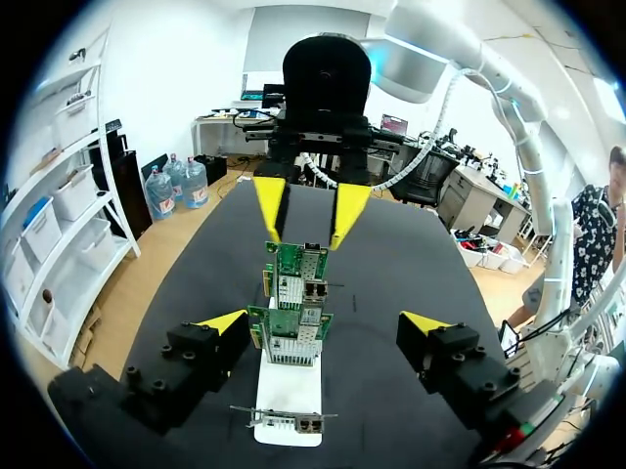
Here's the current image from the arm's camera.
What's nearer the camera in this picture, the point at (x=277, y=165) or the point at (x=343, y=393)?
point at (x=277, y=165)
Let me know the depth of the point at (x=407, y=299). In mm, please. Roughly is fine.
356
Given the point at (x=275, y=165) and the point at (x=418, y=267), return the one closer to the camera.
point at (x=275, y=165)
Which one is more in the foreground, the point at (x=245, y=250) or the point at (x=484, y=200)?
point at (x=245, y=250)
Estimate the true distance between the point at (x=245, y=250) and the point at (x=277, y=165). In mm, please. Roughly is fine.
291
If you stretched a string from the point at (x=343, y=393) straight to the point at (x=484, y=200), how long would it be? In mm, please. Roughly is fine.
2075
